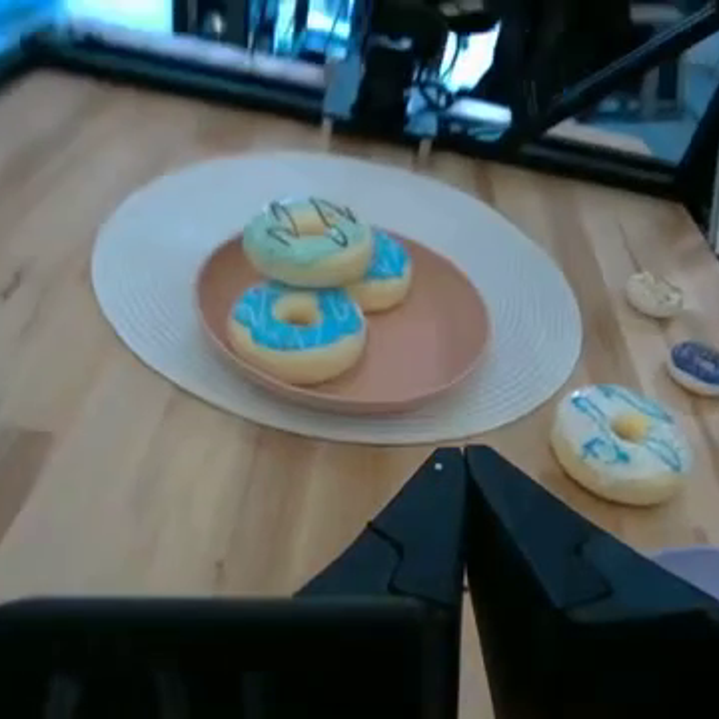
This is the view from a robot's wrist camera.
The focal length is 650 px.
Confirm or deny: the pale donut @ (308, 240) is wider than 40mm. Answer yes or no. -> yes
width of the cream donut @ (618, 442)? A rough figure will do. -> 80mm
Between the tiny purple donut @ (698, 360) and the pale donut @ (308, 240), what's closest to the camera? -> the pale donut
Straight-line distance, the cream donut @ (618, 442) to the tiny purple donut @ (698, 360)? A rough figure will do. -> 153mm
